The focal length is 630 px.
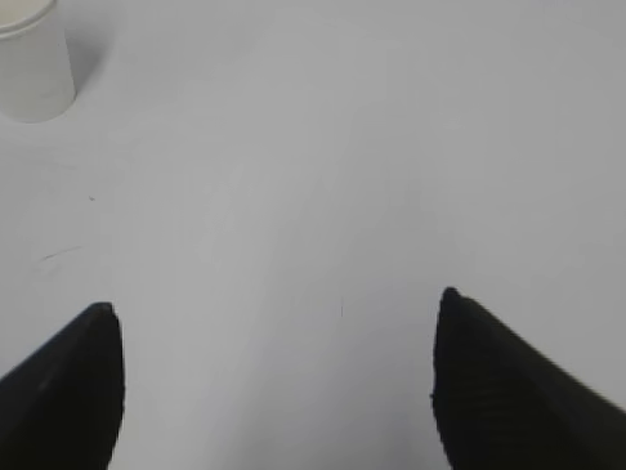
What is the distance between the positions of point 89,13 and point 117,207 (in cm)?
18.7

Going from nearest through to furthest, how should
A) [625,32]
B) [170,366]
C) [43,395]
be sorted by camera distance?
[43,395] < [170,366] < [625,32]

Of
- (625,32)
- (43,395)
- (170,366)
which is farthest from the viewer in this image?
(625,32)

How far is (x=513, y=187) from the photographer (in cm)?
42.2

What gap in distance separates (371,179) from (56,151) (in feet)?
0.682

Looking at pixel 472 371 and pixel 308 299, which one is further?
pixel 308 299

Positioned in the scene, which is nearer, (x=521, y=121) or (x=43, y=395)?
(x=43, y=395)

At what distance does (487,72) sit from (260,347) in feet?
0.901

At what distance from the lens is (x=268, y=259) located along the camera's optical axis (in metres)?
0.378

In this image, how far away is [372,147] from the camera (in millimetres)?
431

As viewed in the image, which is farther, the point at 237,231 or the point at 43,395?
the point at 237,231

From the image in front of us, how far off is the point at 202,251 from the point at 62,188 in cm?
10.1

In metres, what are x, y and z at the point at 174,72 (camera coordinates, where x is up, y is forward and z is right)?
(0.118, 0.454, -0.101)

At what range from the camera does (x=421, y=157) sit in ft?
1.409

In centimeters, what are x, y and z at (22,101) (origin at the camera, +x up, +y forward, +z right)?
(8.7, 40.1, -18.8)

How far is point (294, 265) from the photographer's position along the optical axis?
1.239 ft

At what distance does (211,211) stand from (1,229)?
4.92 inches

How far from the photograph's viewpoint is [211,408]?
0.330 metres

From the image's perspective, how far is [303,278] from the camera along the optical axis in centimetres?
37.3

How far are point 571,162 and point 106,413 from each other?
400mm

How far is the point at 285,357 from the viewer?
0.348 m

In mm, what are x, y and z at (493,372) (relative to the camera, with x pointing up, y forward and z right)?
(-21, 97, 27)

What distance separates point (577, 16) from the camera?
0.521m
